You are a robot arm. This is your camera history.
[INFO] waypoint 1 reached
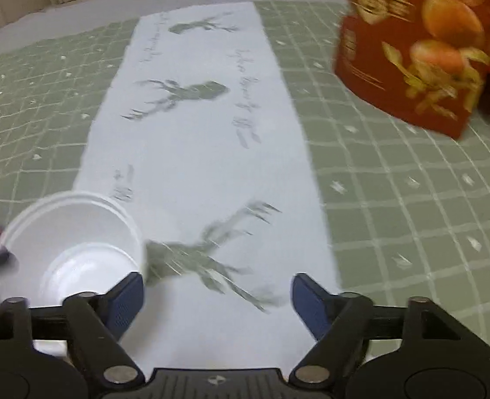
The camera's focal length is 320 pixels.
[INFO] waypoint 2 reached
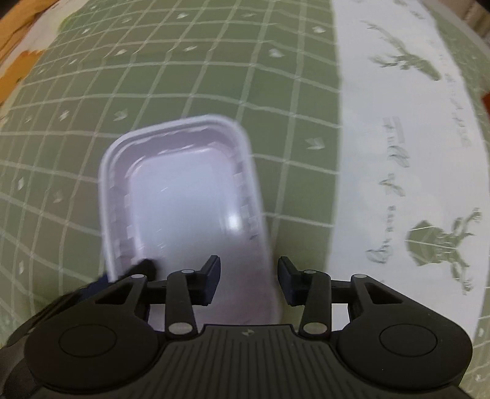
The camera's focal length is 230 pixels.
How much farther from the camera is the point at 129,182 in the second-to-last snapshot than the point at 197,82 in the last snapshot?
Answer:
169 mm.
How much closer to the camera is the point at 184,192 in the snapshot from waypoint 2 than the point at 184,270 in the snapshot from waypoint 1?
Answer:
118 mm.
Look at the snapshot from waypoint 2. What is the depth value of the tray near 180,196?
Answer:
181 mm.
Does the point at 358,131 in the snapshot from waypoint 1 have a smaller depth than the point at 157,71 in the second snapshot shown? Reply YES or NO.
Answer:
NO.
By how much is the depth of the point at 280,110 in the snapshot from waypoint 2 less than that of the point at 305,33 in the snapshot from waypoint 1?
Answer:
411 mm.
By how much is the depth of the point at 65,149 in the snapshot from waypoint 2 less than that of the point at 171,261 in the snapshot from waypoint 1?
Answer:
119 mm.
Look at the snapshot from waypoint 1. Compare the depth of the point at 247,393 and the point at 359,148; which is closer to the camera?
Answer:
The point at 247,393.
